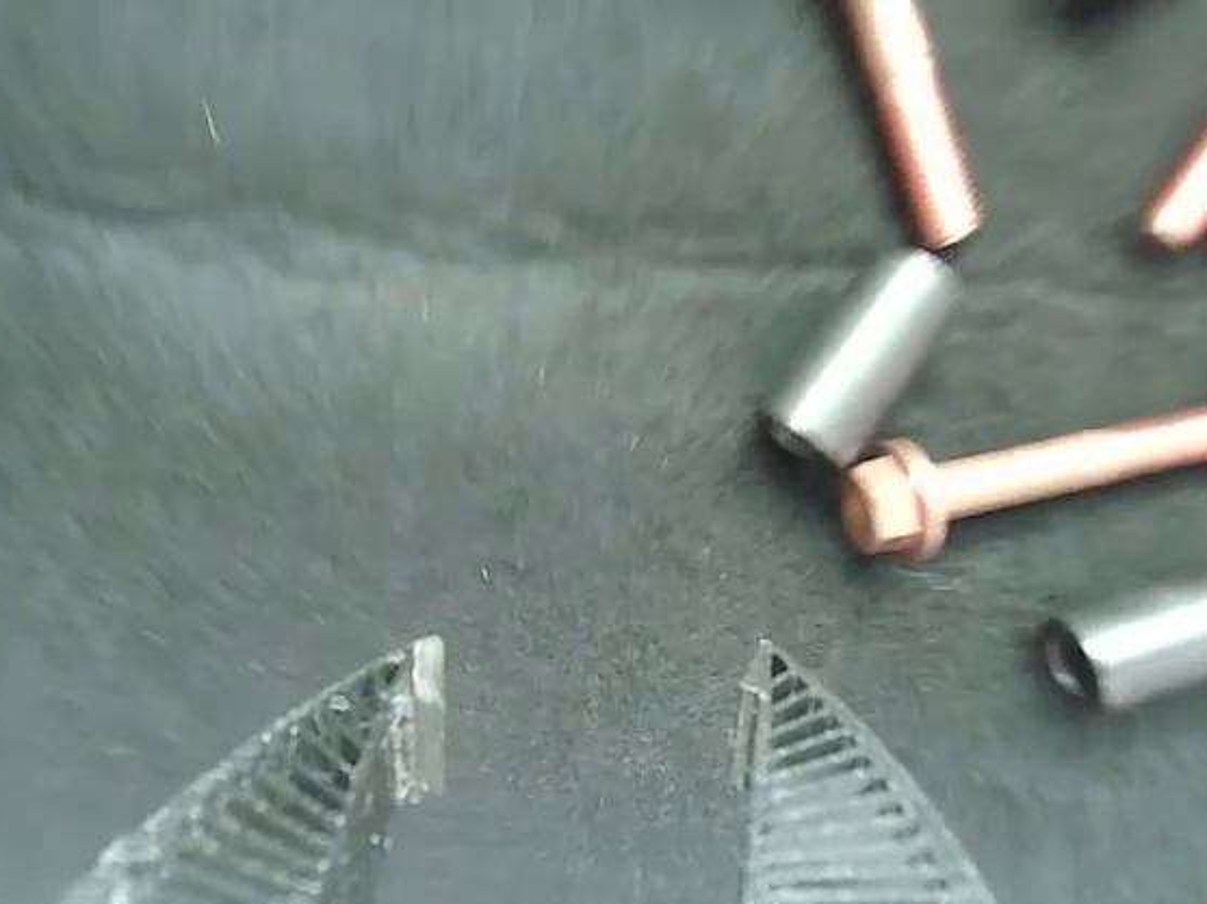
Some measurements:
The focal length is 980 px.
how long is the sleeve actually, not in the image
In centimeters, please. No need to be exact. Roughly 3 centimeters
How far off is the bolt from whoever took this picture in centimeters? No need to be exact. Roughly 15 centimeters
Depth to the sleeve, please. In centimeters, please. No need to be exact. Roughly 15 centimeters
